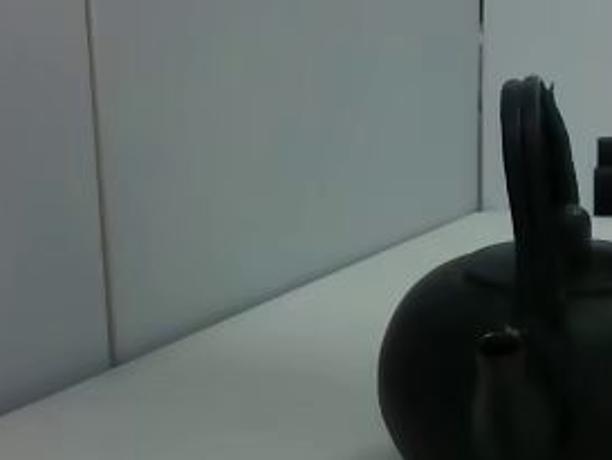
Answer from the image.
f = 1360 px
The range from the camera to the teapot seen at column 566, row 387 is 0.449 meters.
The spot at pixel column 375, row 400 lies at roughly 0.622 meters from the camera.
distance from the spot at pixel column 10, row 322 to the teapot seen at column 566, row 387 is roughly 0.282 meters
